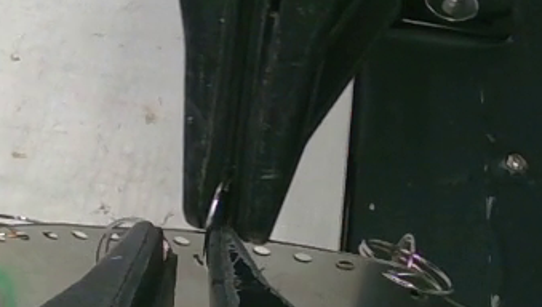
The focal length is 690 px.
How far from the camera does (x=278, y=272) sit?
0.554 ft

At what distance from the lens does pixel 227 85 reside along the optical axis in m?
0.14

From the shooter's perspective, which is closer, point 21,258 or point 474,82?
point 21,258

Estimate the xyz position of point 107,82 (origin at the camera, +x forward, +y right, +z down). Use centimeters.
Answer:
(34.9, -8.4, -3.6)

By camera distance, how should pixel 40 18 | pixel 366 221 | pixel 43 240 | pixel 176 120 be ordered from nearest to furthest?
pixel 43 240, pixel 366 221, pixel 176 120, pixel 40 18

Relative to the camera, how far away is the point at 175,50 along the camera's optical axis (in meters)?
0.37

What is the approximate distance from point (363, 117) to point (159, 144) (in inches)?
4.04

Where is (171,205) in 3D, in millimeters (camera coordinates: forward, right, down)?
(313, -46, 24)

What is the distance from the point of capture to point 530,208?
13.00 inches

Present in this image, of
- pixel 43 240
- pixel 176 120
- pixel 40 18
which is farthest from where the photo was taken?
pixel 40 18

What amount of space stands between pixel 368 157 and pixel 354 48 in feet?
0.55

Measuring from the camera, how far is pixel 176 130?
337 millimetres

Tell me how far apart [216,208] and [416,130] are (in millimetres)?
221

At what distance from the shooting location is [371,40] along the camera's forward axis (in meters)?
0.18

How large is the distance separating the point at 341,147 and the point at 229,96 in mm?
206

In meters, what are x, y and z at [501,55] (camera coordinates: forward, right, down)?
(0.386, 0.123, -0.053)

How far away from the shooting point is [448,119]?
35.6cm

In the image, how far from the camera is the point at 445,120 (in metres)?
0.35

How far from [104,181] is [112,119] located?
37 mm

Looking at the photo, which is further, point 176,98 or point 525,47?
point 525,47

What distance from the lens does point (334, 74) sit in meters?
0.17

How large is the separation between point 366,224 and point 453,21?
0.14 metres
